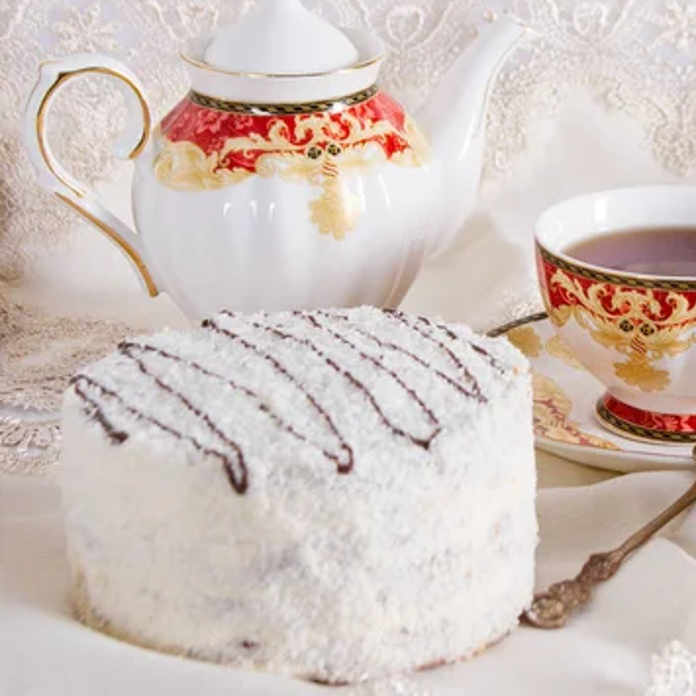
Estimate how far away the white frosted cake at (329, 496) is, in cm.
80.5
